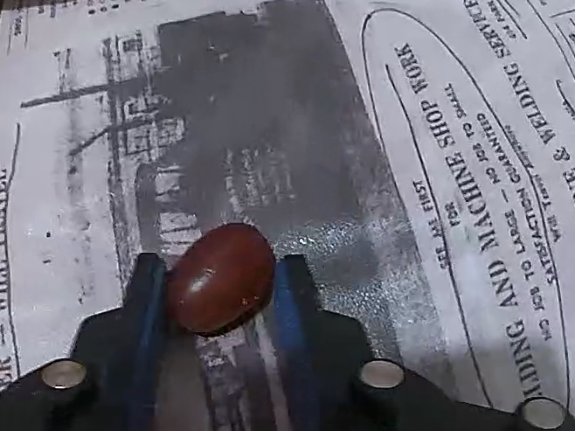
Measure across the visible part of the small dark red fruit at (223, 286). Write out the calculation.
Physical size ≈ 2.1 cm
Opposite edges: (191, 245), (249, 319)
Apparent size = √((249 - 191)² + (319 - 245)²) = 94 px
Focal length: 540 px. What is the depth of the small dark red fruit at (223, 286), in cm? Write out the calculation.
Distance from the camera = focal length · physical size / apparent size = 540 · 2.1 / 94 = 12.1 cm
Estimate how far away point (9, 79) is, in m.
0.16
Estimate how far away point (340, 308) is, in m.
0.12
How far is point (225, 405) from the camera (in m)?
0.11
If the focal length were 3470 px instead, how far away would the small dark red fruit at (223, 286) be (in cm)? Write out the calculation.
Distance from the camera = focal length · physical size / apparent size = 3470 · 2.1 / 94 = 77.5 cm
